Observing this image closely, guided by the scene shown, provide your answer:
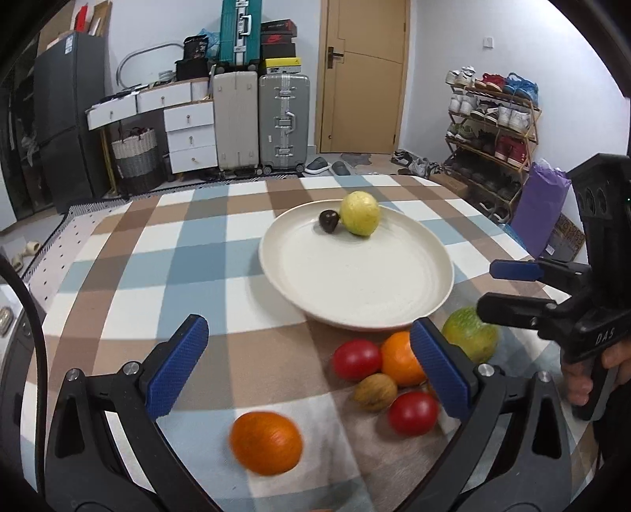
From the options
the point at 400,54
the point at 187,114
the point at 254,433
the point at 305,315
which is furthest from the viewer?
the point at 400,54

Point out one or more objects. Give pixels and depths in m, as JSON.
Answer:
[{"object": "walnut", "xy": [375, 392], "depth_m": 0.143}]

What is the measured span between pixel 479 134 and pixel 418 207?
1.730 m

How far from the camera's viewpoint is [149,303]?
0.223 m

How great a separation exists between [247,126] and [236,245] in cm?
194.1

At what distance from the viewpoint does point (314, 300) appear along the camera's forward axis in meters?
0.243

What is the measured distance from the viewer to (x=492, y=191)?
1.361 m

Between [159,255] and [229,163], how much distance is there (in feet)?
6.533

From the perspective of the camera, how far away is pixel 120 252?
289mm

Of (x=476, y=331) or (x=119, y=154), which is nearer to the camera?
(x=476, y=331)

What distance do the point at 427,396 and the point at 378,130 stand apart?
3123 mm

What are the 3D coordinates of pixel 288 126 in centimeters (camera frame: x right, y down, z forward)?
(-18.0, -105.6, 193.5)

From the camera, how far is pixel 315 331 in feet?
0.709

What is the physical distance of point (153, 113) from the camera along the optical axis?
1592mm

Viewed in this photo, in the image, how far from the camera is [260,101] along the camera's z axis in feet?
5.742

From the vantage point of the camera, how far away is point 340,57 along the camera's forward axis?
2040 mm

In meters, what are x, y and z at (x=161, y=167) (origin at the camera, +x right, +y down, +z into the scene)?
(-1.373, -0.744, 1.876)

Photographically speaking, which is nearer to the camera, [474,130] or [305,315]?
[305,315]
